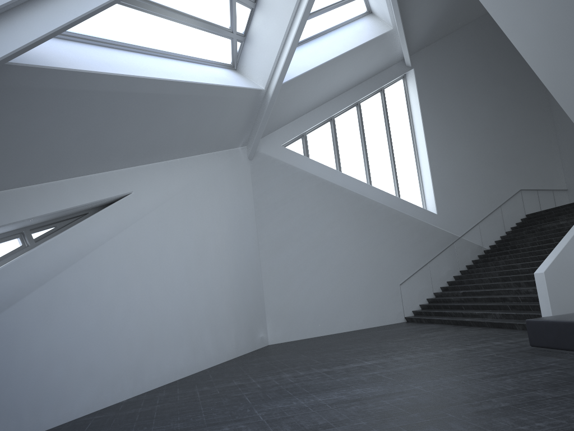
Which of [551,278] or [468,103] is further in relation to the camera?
[468,103]

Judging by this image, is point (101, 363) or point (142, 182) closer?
point (101, 363)

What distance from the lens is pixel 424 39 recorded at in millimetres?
19427

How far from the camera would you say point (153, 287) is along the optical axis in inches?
373

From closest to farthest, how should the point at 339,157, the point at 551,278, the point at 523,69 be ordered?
the point at 551,278, the point at 339,157, the point at 523,69

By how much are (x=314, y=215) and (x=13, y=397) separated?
36.1 ft

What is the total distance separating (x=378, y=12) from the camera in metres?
16.6

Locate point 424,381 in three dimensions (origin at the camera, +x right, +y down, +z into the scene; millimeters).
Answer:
(1925, 2334, 6982)

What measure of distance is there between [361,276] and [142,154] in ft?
30.1

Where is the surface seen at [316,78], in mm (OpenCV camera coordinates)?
(933, -4262, 15458)

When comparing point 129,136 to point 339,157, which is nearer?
point 129,136

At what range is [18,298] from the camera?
6.54 metres

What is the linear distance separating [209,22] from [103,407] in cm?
811

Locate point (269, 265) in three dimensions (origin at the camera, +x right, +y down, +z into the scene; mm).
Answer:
(-531, 1510, 14962)

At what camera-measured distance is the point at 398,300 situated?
56.0 feet

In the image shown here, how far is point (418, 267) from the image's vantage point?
17795 mm

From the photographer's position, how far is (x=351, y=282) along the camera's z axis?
53.4 ft

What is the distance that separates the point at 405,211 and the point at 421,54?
6.72m

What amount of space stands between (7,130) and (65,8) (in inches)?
71.2

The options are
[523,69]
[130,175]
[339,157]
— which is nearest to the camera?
[130,175]

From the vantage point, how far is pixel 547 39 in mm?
11418

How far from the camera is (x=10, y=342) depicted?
249 inches

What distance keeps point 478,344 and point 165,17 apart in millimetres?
8876
